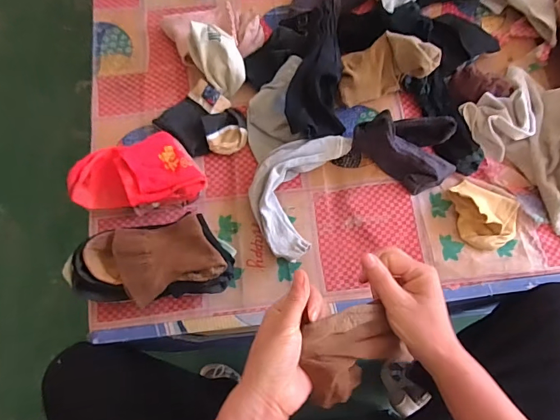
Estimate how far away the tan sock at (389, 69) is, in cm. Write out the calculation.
Edges: (340, 99), (439, 48)
Actual span ≈ 16.9 cm
Span in the image = √((439 − 340)² + (99 − 48)²) = 111 px
Focal length ≈ 400 px
Distance from the camera = focal length × actual span ÷ span in the image = 400 × 16.9 ÷ 111 = 60.9 cm
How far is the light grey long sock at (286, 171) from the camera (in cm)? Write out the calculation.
Edges: (327, 136), (277, 258)
Actual span ≈ 19.2 cm
Span in the image = √((327 − 277)² + (258 − 136)²) = 132 px
Distance from the camera = focal length × actual span ÷ span in the image = 400 × 19.2 ÷ 132 = 58.2 cm
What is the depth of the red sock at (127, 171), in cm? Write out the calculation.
Edges: (67, 188), (203, 172)
Actual span ≈ 19.8 cm
Span in the image = √((203 − 67)² + (188 − 172)²) = 137 px
Distance from the camera = focal length × actual span ÷ span in the image = 400 × 19.8 ÷ 137 = 57.8 cm
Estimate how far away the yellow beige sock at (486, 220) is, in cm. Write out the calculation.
Edges: (480, 183), (480, 250)
Actual span ≈ 9.6 cm
Span in the image = 250 − 183 = 67 px
Distance from the camera = focal length × actual span ÷ span in the image = 400 × 9.6 ÷ 67 = 57.3 cm
